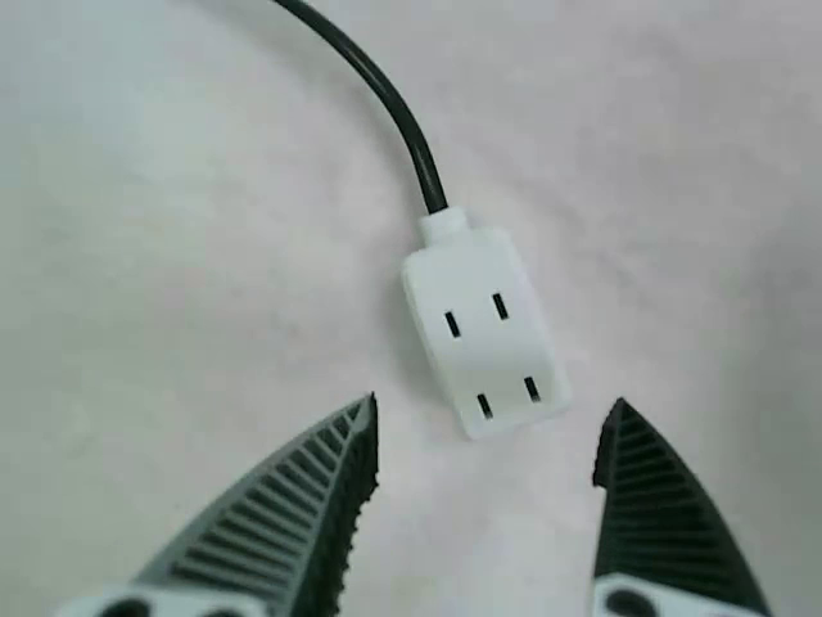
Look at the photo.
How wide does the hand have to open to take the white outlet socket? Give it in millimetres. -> 28 mm
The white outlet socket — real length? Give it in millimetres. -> 56 mm
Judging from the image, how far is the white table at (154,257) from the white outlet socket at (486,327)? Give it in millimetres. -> 93 mm
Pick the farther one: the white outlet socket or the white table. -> the white table
